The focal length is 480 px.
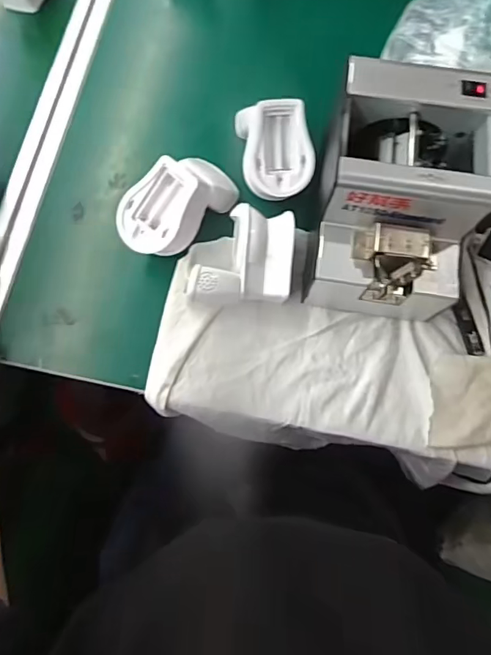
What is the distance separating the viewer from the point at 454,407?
45.8 cm

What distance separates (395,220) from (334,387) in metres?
0.17

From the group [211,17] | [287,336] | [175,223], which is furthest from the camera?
[211,17]

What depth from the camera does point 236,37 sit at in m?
0.60

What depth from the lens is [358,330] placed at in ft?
1.58

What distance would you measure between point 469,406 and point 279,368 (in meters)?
0.18

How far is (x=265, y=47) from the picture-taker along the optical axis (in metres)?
0.60

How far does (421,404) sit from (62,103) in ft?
1.66

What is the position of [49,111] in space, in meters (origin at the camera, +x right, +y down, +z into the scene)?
(-0.226, -0.248, 0.529)

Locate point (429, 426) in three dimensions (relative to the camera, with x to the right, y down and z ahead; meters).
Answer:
(0.168, 0.090, 0.450)

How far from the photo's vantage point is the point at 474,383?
459 millimetres

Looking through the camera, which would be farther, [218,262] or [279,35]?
[279,35]

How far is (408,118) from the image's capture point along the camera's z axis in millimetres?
401

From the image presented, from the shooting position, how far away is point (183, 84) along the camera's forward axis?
1.991ft

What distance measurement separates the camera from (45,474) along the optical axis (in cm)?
96.6

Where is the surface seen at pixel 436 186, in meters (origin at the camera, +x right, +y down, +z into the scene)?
(0.146, -0.108, 0.364)

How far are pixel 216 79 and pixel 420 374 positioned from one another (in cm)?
44.8

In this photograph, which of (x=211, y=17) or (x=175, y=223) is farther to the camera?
(x=211, y=17)

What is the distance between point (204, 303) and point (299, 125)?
0.20 metres

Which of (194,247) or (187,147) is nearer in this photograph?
(194,247)

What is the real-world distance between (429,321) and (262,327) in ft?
0.54

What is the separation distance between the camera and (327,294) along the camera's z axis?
0.48 m

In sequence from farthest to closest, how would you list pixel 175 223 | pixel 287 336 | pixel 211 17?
pixel 211 17
pixel 287 336
pixel 175 223
